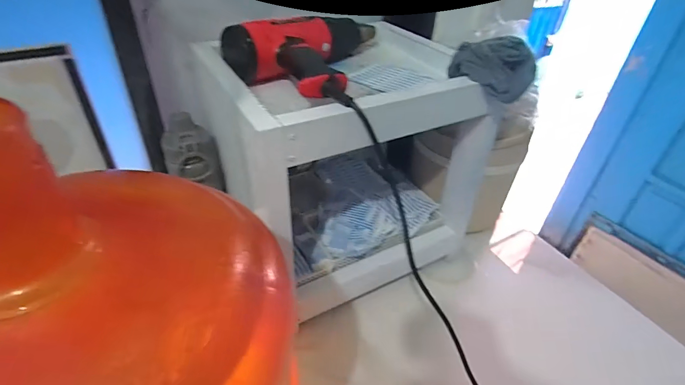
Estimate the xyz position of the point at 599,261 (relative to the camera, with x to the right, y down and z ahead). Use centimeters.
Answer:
(115.9, 31.1, 172.4)

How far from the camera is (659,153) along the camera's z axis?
57.51 inches

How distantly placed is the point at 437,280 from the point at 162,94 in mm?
554

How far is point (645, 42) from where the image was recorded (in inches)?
55.64

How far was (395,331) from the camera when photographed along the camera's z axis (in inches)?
23.51

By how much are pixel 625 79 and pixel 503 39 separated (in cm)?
140.6

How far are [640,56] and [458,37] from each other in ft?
3.799

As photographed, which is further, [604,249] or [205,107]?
[604,249]

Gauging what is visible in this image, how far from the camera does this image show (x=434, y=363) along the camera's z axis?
56.2 centimetres

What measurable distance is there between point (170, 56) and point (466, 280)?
62.7cm

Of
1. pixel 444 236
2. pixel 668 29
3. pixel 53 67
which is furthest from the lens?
pixel 668 29

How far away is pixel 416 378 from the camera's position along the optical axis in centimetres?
56.3

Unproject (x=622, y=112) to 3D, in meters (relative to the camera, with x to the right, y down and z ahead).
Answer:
(1.130, -0.322, 1.542)

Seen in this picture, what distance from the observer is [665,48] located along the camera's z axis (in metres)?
1.349

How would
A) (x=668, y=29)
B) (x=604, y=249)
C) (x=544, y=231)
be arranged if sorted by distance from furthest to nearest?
(x=544, y=231) > (x=604, y=249) > (x=668, y=29)

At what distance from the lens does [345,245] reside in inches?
24.66

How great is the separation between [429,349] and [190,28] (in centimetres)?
60.8

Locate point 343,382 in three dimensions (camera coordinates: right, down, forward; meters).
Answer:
(0.002, 0.265, 0.532)

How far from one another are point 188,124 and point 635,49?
1.668 metres

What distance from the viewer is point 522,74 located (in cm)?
48.2

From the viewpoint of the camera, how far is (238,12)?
614 mm

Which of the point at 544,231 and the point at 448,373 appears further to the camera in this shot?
the point at 544,231
